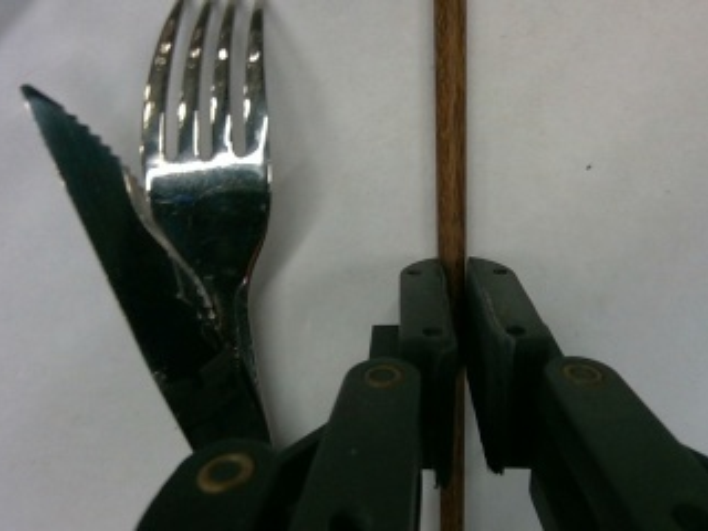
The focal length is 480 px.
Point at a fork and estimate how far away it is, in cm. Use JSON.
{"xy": [200, 200], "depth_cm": 9.5}
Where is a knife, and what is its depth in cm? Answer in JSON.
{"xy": [204, 381], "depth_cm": 9.7}
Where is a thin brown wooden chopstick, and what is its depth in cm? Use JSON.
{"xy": [448, 43], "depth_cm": 10.8}
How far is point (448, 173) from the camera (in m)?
0.110
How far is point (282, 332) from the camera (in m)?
0.112
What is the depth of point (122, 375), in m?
0.111
